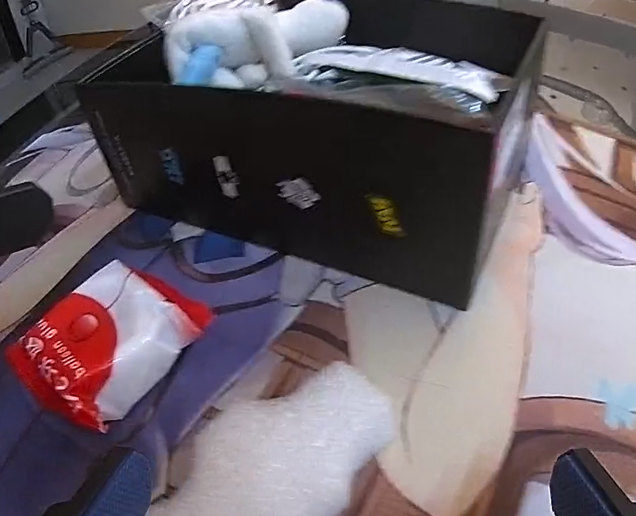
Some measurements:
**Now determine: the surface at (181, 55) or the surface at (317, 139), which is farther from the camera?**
the surface at (181, 55)

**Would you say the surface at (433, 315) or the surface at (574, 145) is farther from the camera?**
the surface at (574, 145)

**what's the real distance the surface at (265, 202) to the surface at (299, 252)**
2.5cm

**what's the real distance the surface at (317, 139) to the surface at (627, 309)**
13.0cm

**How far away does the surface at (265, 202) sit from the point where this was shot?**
18.2cm

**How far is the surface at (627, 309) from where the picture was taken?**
15.8cm

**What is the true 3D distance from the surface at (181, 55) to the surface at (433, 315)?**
14.2cm

